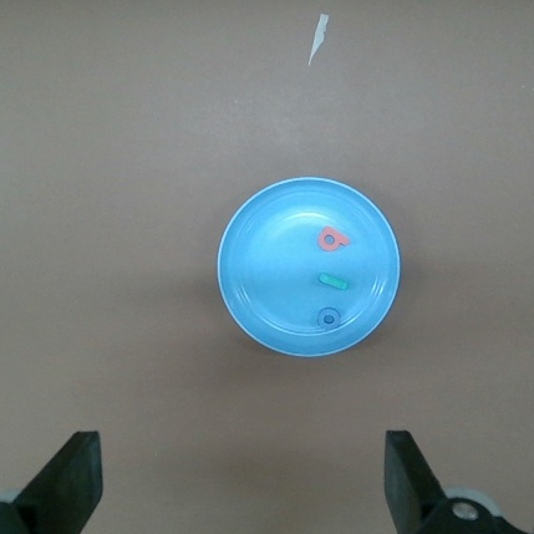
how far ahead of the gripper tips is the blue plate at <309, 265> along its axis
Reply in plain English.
Along the tool axis, the blue plate at <309, 265> sits beyond the tool tip by 0.384 m.

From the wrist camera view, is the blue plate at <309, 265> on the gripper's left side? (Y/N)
N.

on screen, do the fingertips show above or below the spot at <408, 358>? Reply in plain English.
In the picture, the fingertips are below the spot at <408, 358>.

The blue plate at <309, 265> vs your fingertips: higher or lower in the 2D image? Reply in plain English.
The blue plate at <309, 265> is higher in the 2D image.

